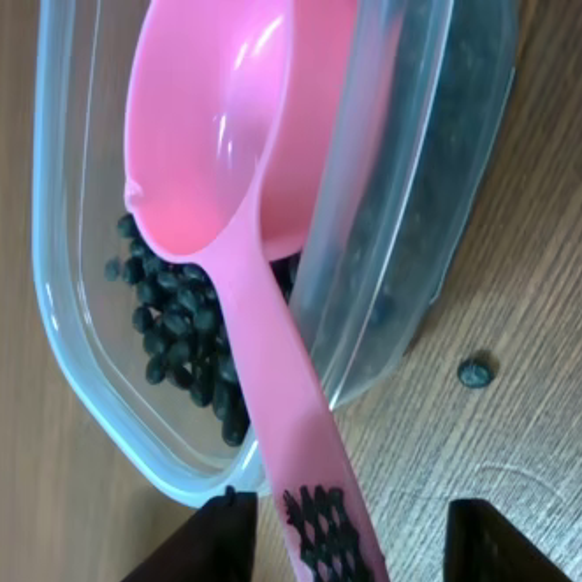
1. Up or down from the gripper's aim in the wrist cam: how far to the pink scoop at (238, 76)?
2.6 in up
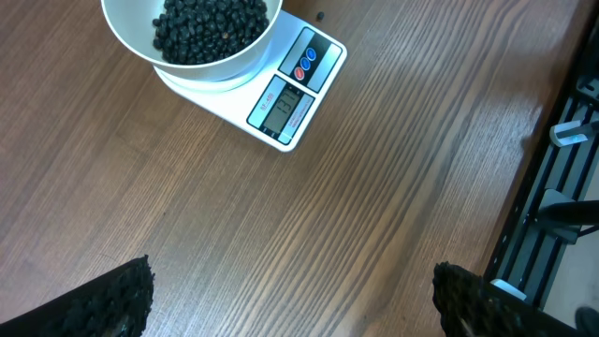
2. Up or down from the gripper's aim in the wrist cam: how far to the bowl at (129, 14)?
3.1 in up
